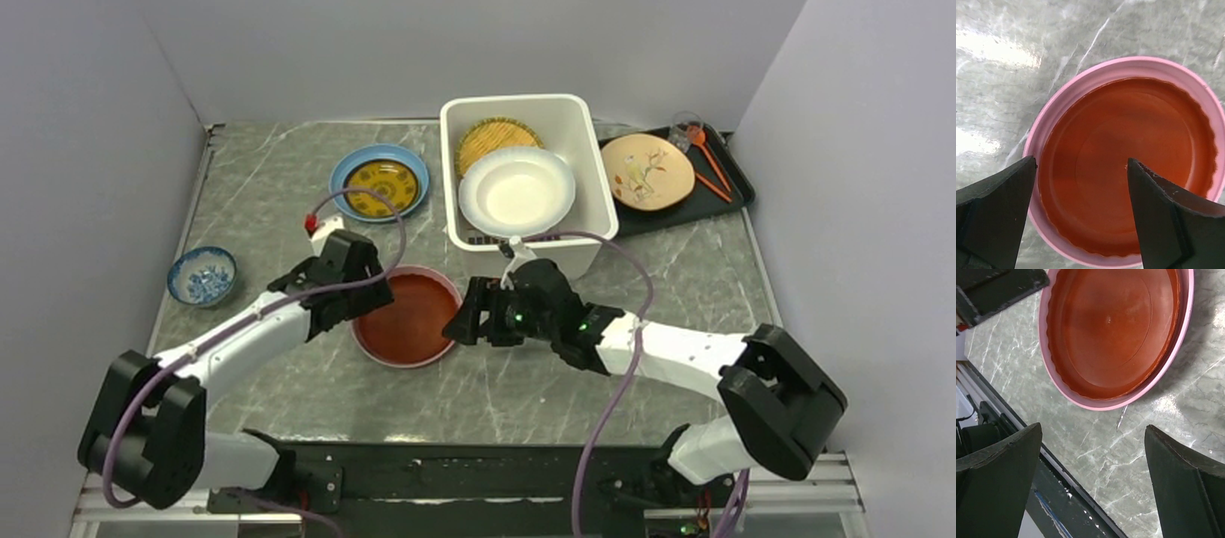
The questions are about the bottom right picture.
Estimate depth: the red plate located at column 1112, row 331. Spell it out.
Nine inches
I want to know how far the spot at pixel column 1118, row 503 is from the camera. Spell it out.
Ten inches
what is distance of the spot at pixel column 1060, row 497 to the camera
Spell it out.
Thirteen inches
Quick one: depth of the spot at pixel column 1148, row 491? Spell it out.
Nine inches
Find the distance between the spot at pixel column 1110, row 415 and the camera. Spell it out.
Ten inches
